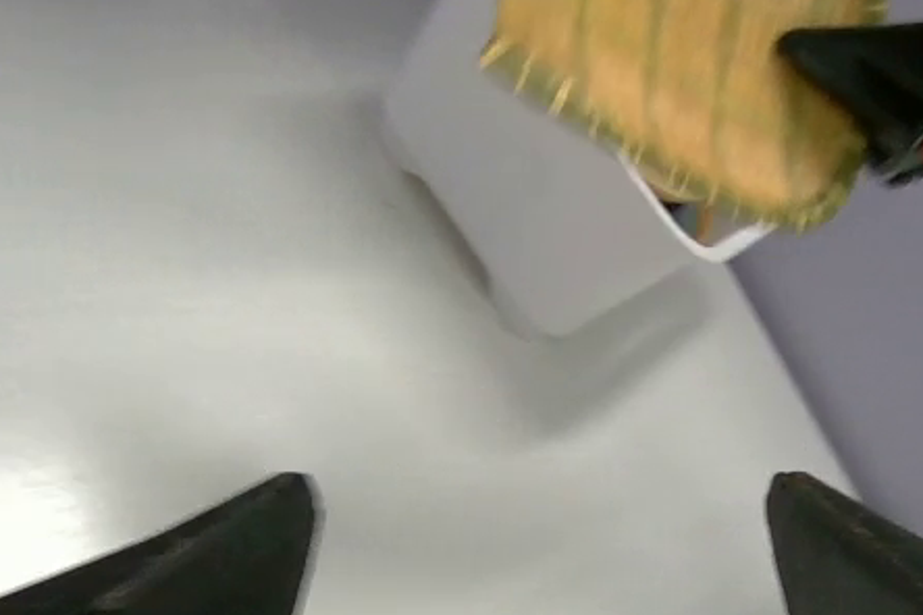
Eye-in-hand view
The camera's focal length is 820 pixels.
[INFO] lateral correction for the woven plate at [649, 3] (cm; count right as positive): 4.1
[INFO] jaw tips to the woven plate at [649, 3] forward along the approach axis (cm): 26.8
